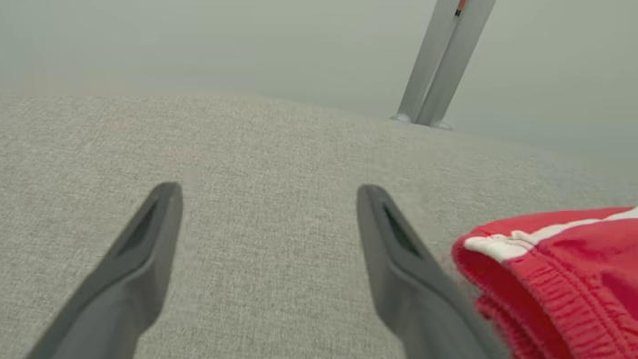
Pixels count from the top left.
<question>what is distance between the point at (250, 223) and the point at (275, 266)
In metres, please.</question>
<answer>roughly 0.034 metres</answer>
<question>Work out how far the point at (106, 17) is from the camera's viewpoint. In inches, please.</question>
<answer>It's roughly 25.2 inches from the lens.</answer>
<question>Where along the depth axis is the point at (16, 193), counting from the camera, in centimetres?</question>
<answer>About 23.4 centimetres.</answer>
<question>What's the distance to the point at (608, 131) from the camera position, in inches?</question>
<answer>The point at (608, 131) sits about 30.1 inches away.</answer>
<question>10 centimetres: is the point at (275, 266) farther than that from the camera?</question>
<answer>Yep.</answer>
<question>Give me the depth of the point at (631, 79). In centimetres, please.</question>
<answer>The camera is 71.6 centimetres from the point at (631, 79).</answer>
